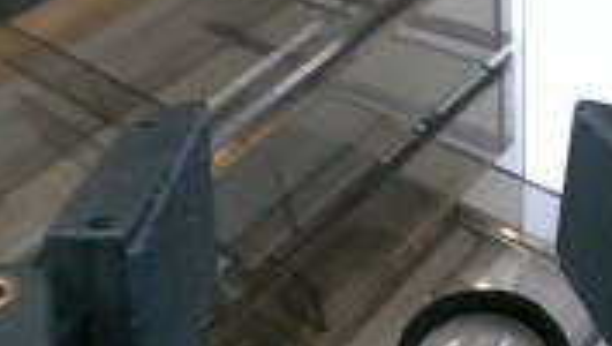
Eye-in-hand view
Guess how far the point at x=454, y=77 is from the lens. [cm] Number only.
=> 17.2
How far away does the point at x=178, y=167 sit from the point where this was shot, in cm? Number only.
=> 8.5
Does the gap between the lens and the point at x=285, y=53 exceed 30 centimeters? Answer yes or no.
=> no
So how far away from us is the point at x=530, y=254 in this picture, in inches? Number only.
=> 8.7
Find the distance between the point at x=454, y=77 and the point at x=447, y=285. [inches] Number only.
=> 2.8
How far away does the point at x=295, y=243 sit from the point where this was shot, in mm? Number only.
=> 154
